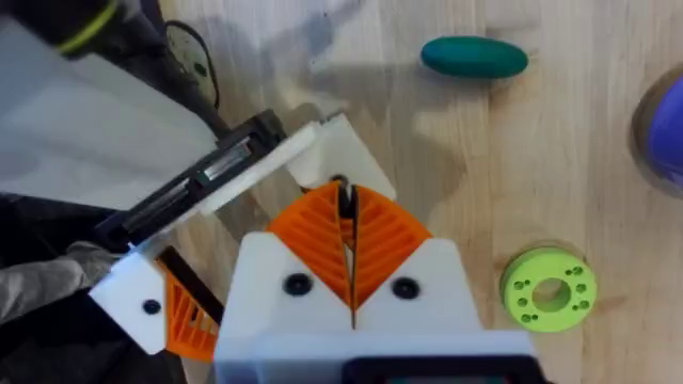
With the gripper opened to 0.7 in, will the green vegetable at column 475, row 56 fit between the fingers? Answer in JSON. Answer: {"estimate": false}
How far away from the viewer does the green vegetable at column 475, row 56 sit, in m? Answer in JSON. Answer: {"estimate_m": 0.324}
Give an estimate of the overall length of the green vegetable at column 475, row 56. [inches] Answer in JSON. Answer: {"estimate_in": 3.6}
